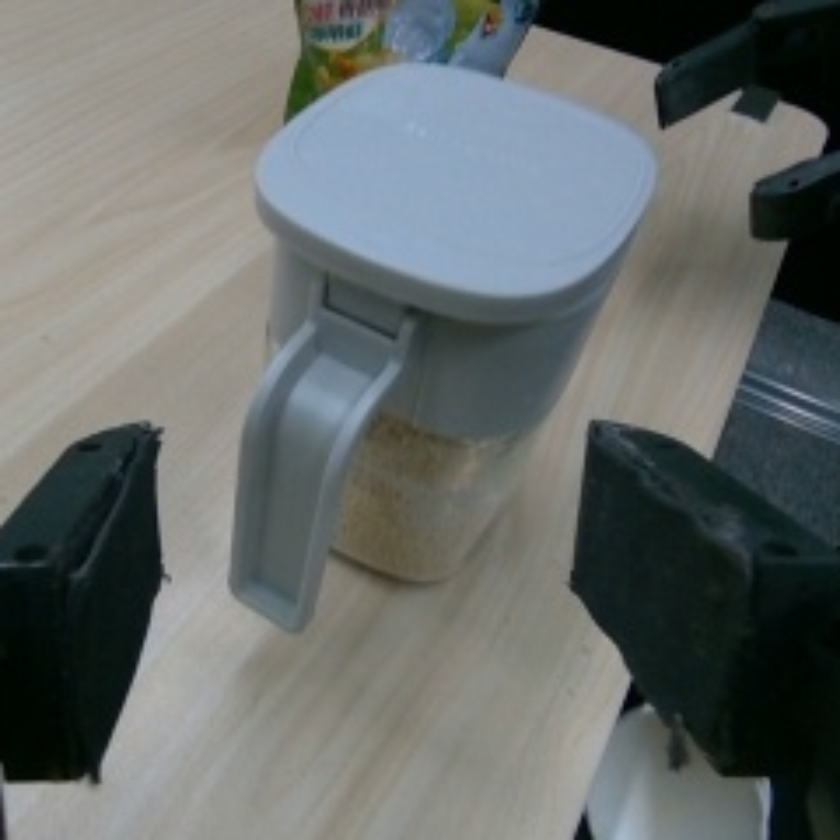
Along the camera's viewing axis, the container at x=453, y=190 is 15.7cm out.
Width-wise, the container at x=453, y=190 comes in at 6.8cm.
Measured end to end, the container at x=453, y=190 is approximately 14.4cm.
